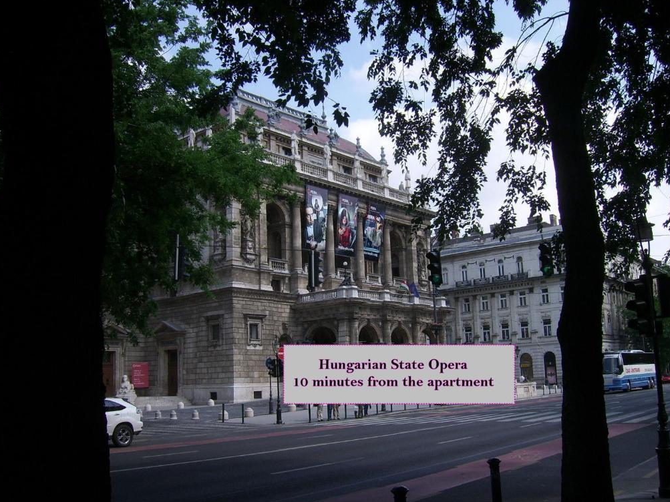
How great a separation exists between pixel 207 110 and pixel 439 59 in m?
4.20

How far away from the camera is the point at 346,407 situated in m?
34.4

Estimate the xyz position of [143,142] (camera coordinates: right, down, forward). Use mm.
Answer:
(-5026, -2855, 17300)

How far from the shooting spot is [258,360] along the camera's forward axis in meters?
47.5

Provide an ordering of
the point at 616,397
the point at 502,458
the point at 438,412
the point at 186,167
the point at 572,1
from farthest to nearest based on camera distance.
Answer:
the point at 616,397 > the point at 438,412 > the point at 186,167 > the point at 502,458 > the point at 572,1

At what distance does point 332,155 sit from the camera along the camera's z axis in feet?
197

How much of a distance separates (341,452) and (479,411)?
18498mm

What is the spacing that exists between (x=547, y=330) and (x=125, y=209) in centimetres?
6278

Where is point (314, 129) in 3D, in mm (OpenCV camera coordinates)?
(-350, -2117, 11489)

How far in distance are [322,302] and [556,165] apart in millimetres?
42968

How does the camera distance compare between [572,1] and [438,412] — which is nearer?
[572,1]

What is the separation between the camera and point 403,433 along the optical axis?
20583 millimetres

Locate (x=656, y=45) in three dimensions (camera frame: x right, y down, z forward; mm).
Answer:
(5141, -3291, 10509)

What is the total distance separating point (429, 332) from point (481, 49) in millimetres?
39937

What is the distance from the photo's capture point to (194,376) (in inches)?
1899

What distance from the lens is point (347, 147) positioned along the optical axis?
6777cm

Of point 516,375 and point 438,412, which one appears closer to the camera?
point 438,412

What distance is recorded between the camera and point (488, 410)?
107 feet

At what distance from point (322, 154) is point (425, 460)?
47.4 meters

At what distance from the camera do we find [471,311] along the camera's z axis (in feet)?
260

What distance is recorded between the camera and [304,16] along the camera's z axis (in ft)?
34.4

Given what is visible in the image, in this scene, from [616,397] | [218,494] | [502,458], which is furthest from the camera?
[616,397]

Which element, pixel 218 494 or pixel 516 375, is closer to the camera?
pixel 218 494
